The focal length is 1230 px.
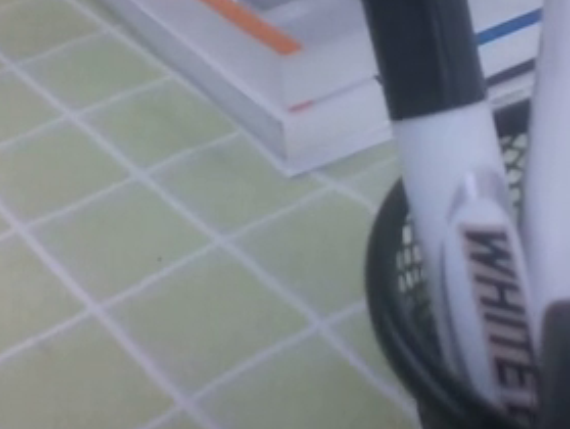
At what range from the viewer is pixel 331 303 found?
31.9cm

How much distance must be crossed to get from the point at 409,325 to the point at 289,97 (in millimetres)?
208

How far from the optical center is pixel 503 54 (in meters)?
0.394

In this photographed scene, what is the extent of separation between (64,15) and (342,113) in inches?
6.08

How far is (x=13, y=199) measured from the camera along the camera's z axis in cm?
37.6

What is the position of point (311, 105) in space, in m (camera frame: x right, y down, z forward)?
(0.008, -0.033, 0.365)

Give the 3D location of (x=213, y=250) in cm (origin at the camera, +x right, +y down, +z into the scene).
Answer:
(-2.0, 1.0, 34.3)

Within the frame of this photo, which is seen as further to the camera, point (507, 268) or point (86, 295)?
point (86, 295)

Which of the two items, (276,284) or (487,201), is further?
(276,284)

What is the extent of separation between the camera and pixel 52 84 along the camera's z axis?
43.1 cm

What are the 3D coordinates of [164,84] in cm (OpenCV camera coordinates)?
(-4.1, -4.4, 42.3)

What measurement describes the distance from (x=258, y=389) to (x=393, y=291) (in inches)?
5.38

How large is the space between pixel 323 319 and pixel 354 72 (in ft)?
0.290

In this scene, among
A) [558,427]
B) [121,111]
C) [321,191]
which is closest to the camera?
[558,427]

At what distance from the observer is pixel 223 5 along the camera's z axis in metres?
0.387

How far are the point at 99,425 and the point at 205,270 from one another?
59 mm

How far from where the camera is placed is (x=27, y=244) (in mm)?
357

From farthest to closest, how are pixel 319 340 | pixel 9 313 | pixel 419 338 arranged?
pixel 9 313, pixel 319 340, pixel 419 338

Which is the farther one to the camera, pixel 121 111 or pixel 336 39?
pixel 121 111

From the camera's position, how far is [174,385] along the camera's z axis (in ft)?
0.990

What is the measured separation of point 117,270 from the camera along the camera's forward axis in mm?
342

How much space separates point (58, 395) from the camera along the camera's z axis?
0.998 ft

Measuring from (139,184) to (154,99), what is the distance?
0.166 ft
